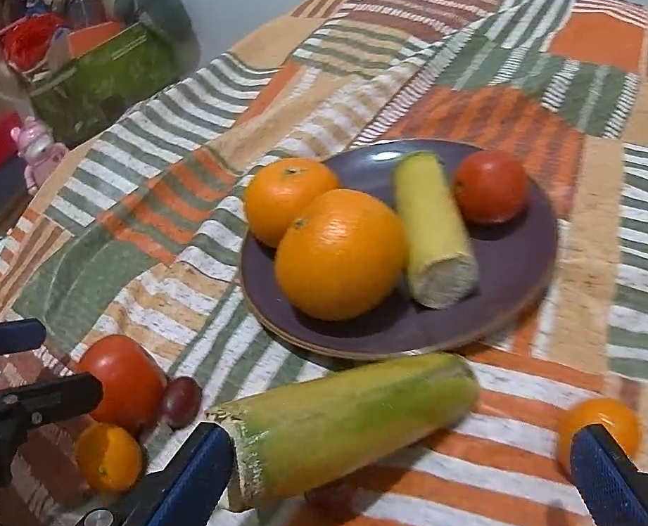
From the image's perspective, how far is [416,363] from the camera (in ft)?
0.54

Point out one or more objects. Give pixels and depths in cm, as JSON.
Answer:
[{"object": "small tomato", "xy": [492, 185], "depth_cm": 22.9}, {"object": "purple plate", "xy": [504, 298], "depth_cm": 20.0}]

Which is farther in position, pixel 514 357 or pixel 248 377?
pixel 248 377

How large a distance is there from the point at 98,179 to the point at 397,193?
312mm

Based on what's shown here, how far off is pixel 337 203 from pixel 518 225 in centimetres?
11.4

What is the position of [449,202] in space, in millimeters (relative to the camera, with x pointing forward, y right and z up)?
(232, 68, 34)

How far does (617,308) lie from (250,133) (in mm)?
336

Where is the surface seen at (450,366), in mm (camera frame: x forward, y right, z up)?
(166, 50, -41)

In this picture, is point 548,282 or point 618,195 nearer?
point 548,282

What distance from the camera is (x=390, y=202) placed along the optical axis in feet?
0.94

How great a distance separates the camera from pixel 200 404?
0.686ft

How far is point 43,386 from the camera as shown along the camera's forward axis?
0.15 metres

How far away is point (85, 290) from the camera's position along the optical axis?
292 mm

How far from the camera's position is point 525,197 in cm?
23.5

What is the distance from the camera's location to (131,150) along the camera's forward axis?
0.41m

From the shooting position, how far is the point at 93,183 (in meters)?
0.40

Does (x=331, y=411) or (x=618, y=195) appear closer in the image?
(x=331, y=411)

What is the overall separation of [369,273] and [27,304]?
280 millimetres
